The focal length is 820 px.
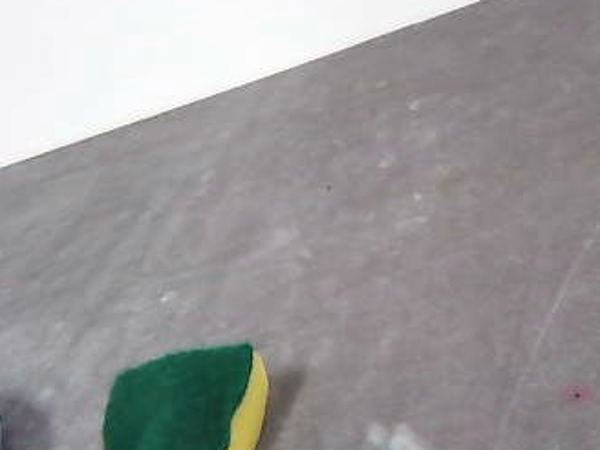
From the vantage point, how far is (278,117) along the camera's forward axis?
26.87 inches

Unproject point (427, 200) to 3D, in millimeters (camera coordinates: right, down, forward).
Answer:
(71, -14, 458)

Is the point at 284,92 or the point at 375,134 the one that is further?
the point at 284,92

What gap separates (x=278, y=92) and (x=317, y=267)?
1.078ft

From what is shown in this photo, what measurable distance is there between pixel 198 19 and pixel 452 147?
36.3cm

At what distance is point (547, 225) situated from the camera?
0.385m

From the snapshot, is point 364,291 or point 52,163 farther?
point 52,163

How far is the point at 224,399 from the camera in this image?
0.327 metres

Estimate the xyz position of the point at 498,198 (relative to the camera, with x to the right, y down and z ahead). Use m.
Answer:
(0.104, -0.014, 0.426)

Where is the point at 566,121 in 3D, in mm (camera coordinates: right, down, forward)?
(153, -60, 469)

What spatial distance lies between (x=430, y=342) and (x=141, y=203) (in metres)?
0.347

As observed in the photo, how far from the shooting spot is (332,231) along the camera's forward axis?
474mm

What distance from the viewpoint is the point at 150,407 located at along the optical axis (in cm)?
32.9

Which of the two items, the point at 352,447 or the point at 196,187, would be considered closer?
the point at 352,447

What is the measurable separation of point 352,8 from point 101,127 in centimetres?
27.9

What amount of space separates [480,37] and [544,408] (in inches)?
16.92

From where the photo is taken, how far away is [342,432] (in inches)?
12.64

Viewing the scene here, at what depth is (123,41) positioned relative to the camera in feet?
2.645

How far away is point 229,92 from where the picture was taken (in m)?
0.803

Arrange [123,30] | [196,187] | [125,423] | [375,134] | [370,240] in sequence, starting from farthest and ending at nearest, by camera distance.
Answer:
1. [123,30]
2. [196,187]
3. [375,134]
4. [370,240]
5. [125,423]

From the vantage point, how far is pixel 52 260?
61.3cm

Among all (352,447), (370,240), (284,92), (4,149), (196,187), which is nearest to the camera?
(352,447)

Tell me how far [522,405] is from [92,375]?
0.245 metres
